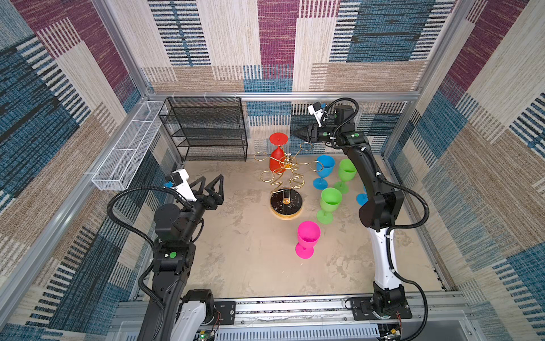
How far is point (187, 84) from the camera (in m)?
0.924
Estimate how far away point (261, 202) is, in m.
1.042
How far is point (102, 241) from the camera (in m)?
0.711
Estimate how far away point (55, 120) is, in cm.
56.0
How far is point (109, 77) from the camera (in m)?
0.750
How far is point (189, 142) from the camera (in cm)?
115.2
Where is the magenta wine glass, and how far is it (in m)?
(308, 232), 0.796 m
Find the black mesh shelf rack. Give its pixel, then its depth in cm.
(210, 128), 111.5 cm
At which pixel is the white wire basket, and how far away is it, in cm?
(118, 170), 72.2 cm
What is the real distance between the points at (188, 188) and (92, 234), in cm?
38.5
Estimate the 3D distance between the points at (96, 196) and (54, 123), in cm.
23.9
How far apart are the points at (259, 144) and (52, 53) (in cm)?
82.3
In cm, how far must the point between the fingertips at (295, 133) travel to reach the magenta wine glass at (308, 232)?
38.5
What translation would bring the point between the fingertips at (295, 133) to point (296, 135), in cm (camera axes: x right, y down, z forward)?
0.1, 1.5, -3.5
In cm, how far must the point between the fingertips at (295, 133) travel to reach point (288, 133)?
4.1
